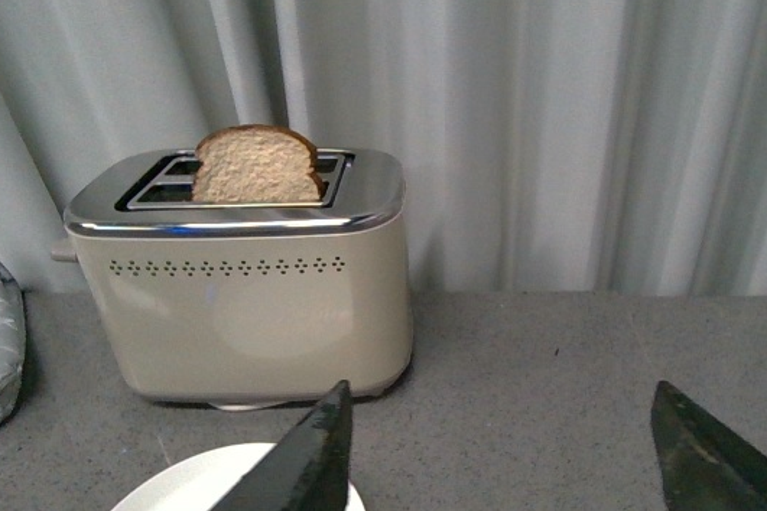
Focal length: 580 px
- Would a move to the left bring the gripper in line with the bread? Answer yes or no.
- Yes.
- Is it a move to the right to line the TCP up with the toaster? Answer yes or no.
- No.
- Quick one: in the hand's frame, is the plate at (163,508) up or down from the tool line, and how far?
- Down 284mm.
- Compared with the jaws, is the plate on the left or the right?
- Left.
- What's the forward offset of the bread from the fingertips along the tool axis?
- About 342mm.
